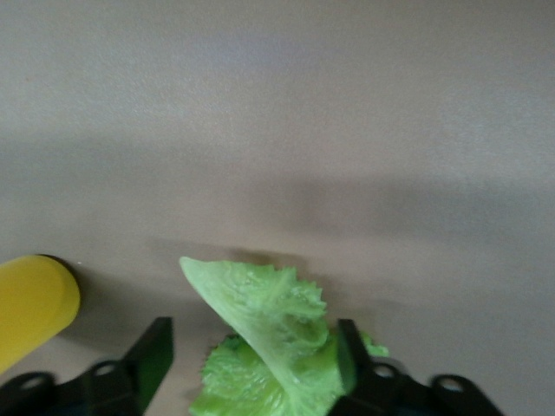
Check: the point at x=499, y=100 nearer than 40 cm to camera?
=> Yes
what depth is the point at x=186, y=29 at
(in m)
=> 0.165
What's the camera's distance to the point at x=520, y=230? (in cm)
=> 17.3
